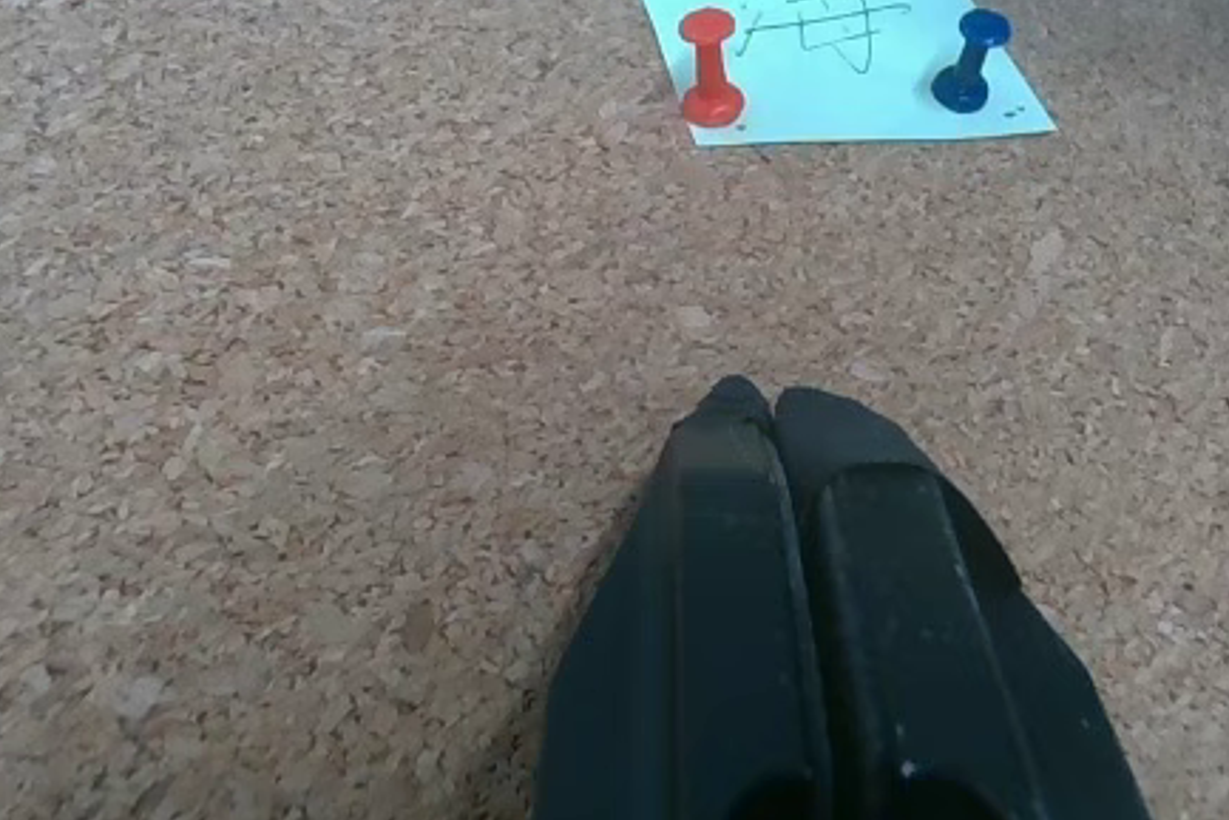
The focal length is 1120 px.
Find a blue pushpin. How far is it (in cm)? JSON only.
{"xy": [969, 63], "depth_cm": 14.5}
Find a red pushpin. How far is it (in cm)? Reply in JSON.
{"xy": [711, 69], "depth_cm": 13.4}
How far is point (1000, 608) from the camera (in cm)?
7.1
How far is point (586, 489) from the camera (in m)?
0.102
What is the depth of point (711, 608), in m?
0.069
